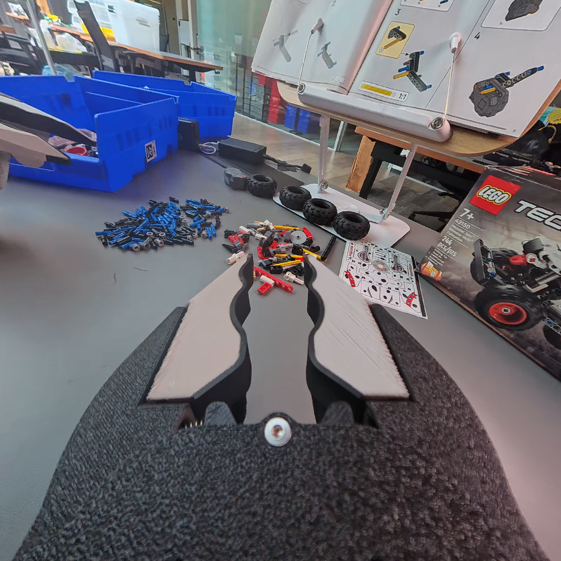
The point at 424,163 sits 1419 mm from the camera.
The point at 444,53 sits 256 mm from the camera.
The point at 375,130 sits 311 mm from the camera.
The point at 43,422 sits 143 mm from the camera.
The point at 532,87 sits 222 mm from the camera.
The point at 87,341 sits 184 mm from the camera.
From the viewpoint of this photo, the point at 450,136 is 262 mm away.
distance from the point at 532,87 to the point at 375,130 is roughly 144 mm
